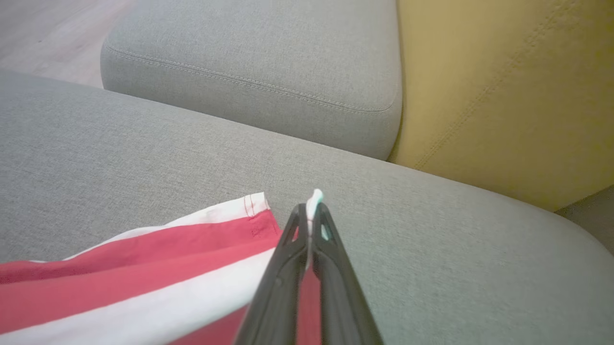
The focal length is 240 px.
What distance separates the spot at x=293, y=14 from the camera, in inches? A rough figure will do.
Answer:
Around 17 inches.
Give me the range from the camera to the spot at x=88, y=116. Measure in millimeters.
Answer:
Around 246 millimeters.
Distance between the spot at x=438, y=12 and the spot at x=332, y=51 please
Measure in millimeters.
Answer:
Around 198 millimeters.
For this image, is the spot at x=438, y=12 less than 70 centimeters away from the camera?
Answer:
Yes.
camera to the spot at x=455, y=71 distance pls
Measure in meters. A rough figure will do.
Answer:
Around 0.31 meters.
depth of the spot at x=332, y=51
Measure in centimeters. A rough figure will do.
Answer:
Around 41 centimeters.
